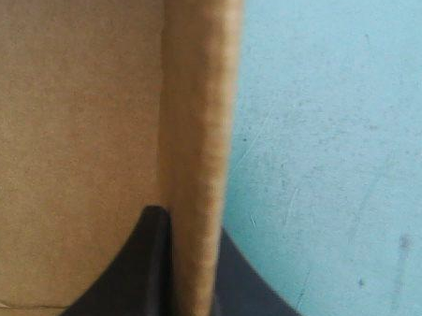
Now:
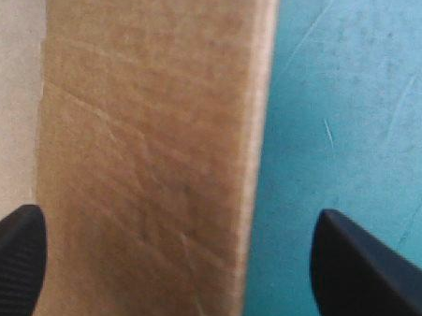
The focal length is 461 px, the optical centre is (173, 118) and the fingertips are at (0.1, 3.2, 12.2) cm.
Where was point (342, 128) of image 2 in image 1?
[260, 218]
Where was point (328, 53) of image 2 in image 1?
[250, 174]
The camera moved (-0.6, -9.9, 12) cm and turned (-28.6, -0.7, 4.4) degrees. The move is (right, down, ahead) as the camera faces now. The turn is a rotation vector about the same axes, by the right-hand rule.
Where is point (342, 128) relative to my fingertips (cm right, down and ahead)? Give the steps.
Match in image 1: (260, 218)
Lens distortion: small
With the camera's turn undone = (260, 218) rotated by (28.6, 0.7, -4.4) degrees = (266, -25)
Shift in y = -25 - 128 = -153 px
Pixels from centre = -25 - 118 = -143 px
Depth = (focal length * move down - pixels from centre * move ahead) / shift = (461 * (-9.9) - (-143) * 12) / (-153) = (-4563.9 - (-1716)) / (-153) = -2847.9 / (-153) = 18.6 cm
Right of the camera = (x - centre x) * depth / focal length = (342 - 173) * 18.6 / 461 = 6.8 cm
Down from the camera = (y - centre y) * depth / focal length = (128 - 118) * 18.6 / 461 = 0.4 cm
From the fingertips = (right, down, depth) - fingertips = (6.8, 0.4, 18.6) - (0.1, 3.2, 12.2) = (6.7, -2.8, 6.4) cm
Between the fingers? no
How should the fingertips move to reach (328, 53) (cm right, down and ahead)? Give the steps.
Match in image 1: (250, 174)
Lens distortion: small
With the camera's turn undone = (250, 174) rotated by (28.6, 0.7, -4.4) degrees = (257, -72)
Shift in y = -72 - 53 = -125 px
Pixels from centre = -72 - 118 = -190 px
Depth = (focal length * move down - pixels from centre * move ahead) / shift = (461 * (-9.9) - (-190) * 12) / (-125) = (-4563.9 - (-2280)) / (-125) = -2283.9 / (-125) = 18.3 cm
Right of the camera = (x - centre x) * depth / focal length = (328 - 173) * 18.3 / 461 = 6.2 cm
Down from the camera = (y - centre y) * depth / focal length = (53 - 118) * 18.3 / 461 = -2.6 cm
From the fingertips = (right, down, depth) - fingertips = (6.2, -2.6, 18.3) - (0.1, 3.2, 12.2) = (6.1, -5.8, 6.1) cm
Between the fingers? no
